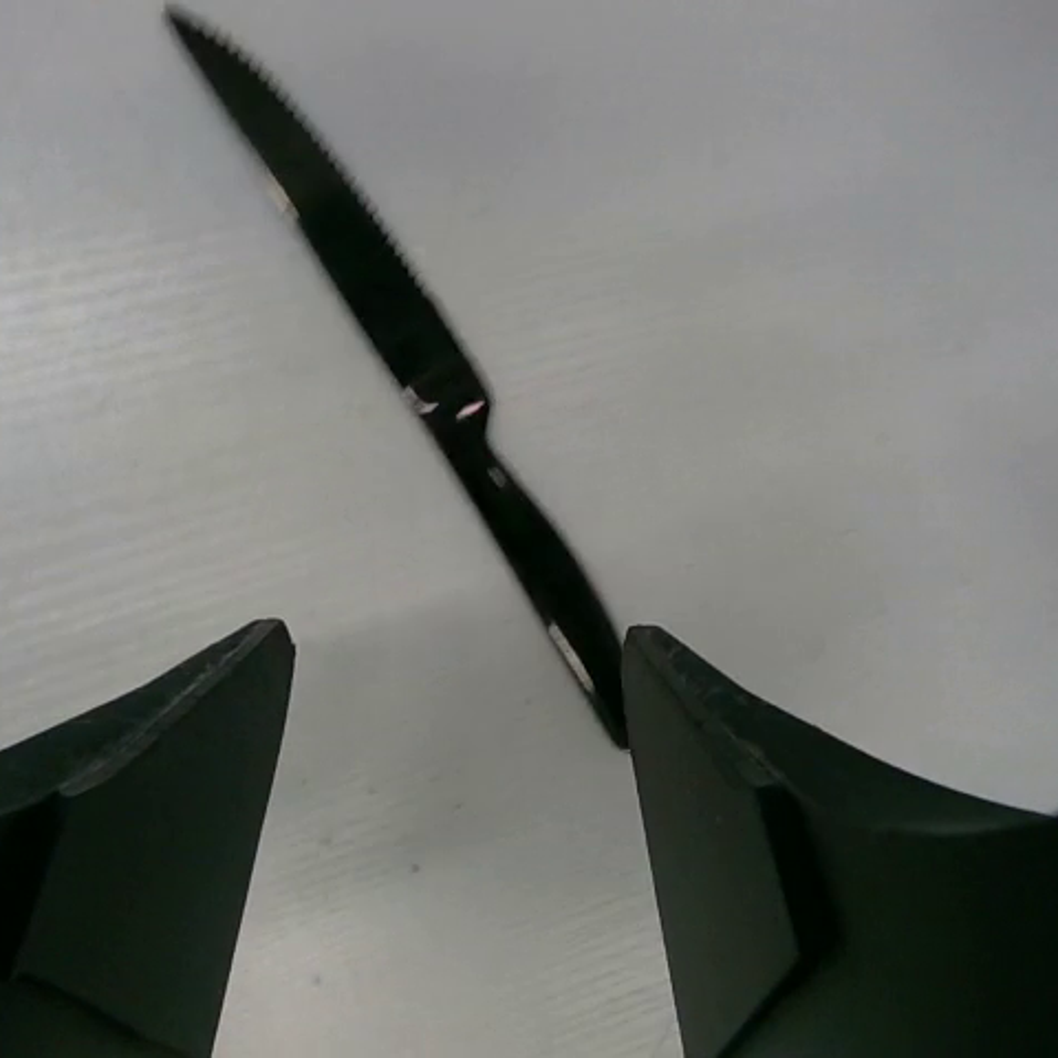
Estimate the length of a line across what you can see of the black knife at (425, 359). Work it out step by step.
Actual span ≈ 1.9 cm
Edges: (393, 379), (457, 340)
Apparent span = sqrt((457 - 393)^2 + (379 - 340)^2) = 75 px
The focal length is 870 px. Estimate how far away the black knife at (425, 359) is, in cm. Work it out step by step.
Distance = focal length * actual span / apparent span = 870 * 1.9 / 75 = 22.0 cm
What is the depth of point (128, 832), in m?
0.086
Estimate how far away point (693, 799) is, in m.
0.101
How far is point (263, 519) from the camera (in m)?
0.215
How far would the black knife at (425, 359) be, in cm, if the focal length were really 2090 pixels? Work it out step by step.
Distance = focal length * actual span / apparent span = 2090 * 1.9 / 75 = 52.9 cm
